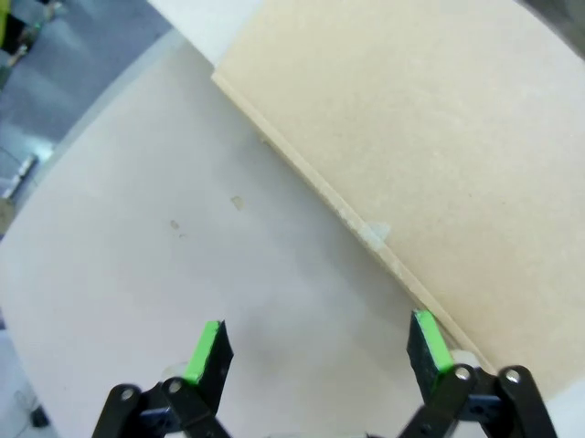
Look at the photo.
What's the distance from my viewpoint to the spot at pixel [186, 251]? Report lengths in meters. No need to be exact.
Around 0.27 meters.
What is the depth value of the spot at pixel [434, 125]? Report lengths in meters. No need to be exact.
Around 0.12 meters.
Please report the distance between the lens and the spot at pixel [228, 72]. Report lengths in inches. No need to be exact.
Around 6 inches.
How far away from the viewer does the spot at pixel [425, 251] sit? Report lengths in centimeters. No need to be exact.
Around 13 centimeters.
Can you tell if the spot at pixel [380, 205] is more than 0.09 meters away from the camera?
Yep.
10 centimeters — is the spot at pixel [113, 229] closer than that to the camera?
Nope.
